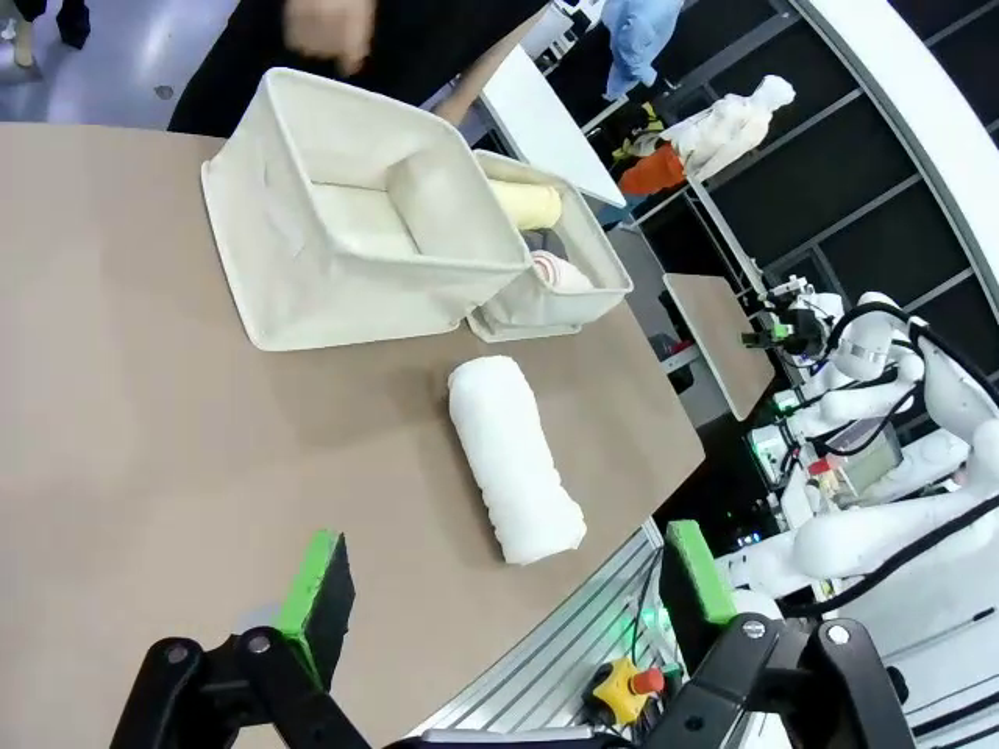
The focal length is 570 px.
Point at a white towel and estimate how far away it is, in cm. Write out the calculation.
Location: (514, 459)
Opposite edges: (476, 359), (550, 555)
Size in pixels = √((550 − 476)² + (555 − 359)²) = 210 px
Actual size ≈ 20.2 cm
Depth = focal length × actual size / size in pixels = 570 × 20.2 / 210 = 54.8 cm
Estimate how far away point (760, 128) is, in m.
2.509
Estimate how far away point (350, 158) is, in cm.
56.7
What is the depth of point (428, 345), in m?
0.613
